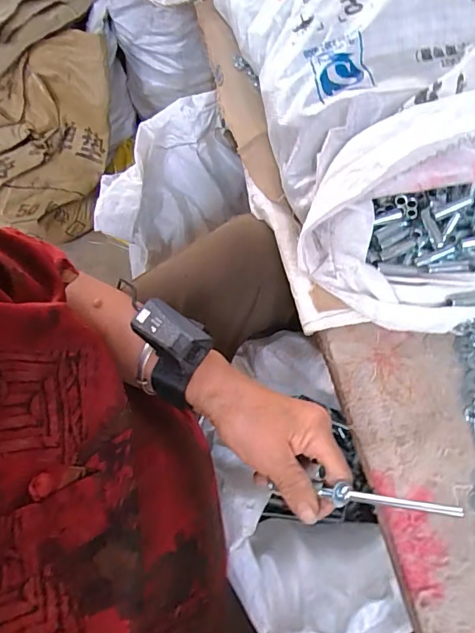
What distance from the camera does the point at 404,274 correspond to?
1.408 feet

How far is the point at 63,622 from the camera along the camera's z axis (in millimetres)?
251

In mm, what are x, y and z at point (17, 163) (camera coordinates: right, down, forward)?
(-451, -324, 909)

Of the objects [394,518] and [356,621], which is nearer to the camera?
[394,518]

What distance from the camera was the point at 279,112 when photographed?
1.520 ft

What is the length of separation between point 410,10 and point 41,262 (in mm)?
459

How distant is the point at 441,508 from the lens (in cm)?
30.7

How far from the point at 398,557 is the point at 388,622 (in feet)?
0.316

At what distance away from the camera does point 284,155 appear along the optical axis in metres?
0.473

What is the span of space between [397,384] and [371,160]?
21.1 cm

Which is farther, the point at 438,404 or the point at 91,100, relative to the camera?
the point at 91,100

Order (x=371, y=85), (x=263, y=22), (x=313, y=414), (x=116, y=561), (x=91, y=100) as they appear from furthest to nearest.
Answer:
(x=91, y=100) > (x=263, y=22) > (x=371, y=85) > (x=313, y=414) > (x=116, y=561)

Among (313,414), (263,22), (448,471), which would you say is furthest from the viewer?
(263,22)

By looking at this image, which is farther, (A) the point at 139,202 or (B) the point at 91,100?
(B) the point at 91,100

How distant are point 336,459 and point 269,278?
0.728ft

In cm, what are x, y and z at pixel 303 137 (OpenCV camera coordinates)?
(7.1, -19.0, 43.7)

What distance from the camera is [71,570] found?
0.267 metres

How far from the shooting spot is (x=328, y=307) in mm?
439

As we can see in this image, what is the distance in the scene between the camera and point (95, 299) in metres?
0.398

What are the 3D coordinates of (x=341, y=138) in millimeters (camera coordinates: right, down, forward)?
(108, -184, 425)

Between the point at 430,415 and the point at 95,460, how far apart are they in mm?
289

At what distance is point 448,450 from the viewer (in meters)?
0.395

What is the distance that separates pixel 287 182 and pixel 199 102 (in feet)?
1.085
